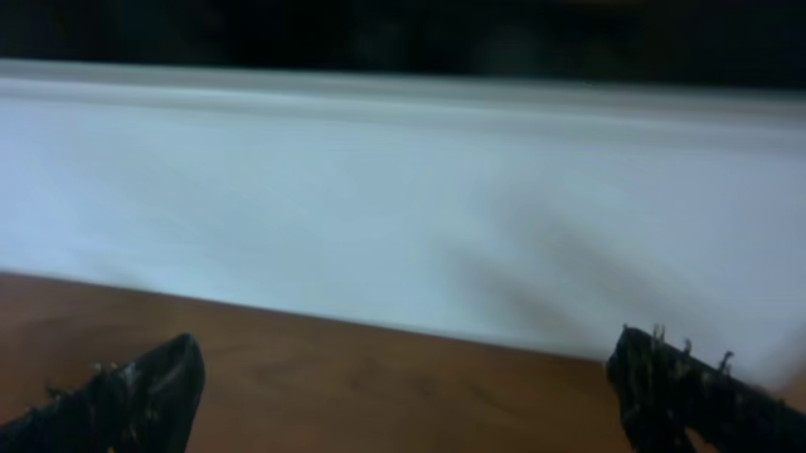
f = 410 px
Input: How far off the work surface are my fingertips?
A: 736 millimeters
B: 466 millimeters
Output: B
